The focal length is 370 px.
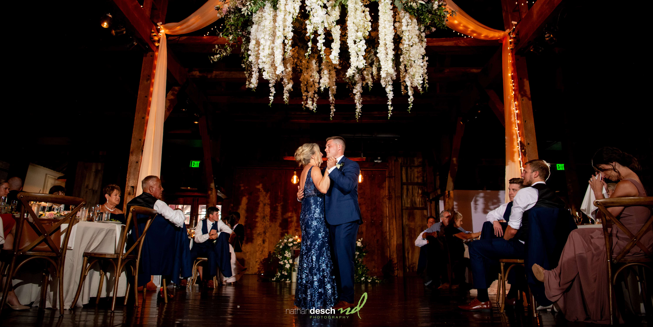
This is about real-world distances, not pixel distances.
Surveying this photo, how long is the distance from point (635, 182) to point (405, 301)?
7.68 feet

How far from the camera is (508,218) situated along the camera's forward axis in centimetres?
326

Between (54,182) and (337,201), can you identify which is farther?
(54,182)

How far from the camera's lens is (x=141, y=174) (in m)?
4.68

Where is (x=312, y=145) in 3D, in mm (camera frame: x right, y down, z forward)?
(-121, -160, 3279)

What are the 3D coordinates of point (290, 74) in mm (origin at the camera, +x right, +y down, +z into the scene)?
(-395, -969, 4004)

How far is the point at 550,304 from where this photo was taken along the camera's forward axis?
107 inches

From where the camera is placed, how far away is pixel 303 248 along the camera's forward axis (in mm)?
3150

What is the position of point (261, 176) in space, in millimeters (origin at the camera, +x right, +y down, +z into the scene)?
(-1761, 347, 10023)

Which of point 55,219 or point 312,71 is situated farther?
point 312,71

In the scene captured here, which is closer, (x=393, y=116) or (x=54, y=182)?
(x=393, y=116)

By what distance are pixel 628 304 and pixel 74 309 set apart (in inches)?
171

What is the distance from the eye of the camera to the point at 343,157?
318 cm

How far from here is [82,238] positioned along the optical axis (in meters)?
3.17

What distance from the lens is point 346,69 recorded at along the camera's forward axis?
4102 mm

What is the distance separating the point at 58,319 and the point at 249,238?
7.23m

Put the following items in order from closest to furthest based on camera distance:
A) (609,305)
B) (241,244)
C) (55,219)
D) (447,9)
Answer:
1. (609,305)
2. (55,219)
3. (447,9)
4. (241,244)

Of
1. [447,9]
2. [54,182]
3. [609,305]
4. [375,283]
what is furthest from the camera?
[54,182]

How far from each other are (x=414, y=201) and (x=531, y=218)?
7.33 meters

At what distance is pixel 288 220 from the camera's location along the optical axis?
9.76 metres

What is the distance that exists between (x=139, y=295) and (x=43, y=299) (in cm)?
149

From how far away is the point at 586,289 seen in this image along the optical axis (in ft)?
8.48

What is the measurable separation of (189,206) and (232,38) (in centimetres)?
807
